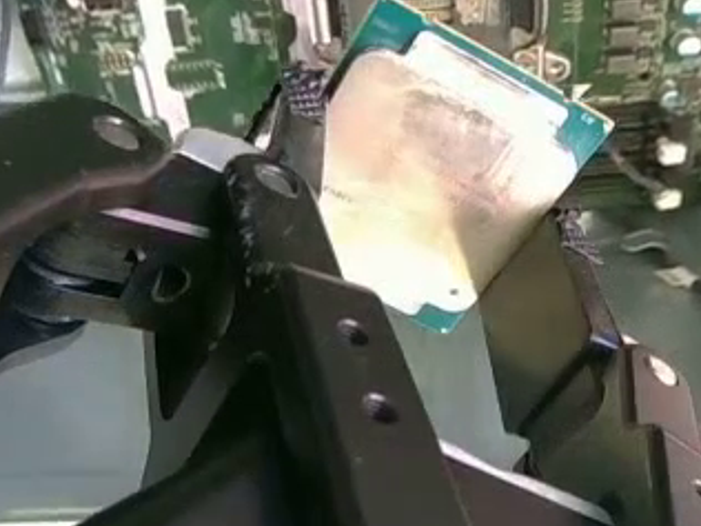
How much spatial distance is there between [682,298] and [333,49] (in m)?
0.152

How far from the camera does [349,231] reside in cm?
15.1

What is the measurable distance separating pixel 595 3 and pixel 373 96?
7.63 inches

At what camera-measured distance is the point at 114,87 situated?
32.8cm

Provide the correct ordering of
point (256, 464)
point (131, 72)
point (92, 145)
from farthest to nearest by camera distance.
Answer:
point (131, 72) > point (92, 145) > point (256, 464)

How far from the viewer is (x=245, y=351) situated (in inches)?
3.57

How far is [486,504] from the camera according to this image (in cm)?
8.3

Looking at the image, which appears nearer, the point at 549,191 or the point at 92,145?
the point at 92,145

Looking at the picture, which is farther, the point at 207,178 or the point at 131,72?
the point at 131,72

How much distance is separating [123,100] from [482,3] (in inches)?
5.42

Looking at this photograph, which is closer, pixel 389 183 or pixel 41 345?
pixel 41 345

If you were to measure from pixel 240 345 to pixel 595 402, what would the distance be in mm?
49

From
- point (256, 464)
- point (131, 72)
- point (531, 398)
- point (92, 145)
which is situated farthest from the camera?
point (131, 72)

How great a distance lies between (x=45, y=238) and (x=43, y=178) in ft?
0.036

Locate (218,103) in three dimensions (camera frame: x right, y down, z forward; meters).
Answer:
(-0.049, -0.060, 0.330)

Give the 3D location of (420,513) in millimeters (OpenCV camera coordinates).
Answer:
(5, 19, 69)

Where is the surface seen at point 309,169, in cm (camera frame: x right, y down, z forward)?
(-0.6, -1.4, 12.8)

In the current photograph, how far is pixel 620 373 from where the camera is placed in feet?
0.375

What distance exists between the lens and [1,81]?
34.4 cm

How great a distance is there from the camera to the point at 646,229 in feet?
1.128

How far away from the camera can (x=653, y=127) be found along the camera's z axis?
323 millimetres

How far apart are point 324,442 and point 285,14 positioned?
25.7cm

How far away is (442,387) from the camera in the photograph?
11.27 inches
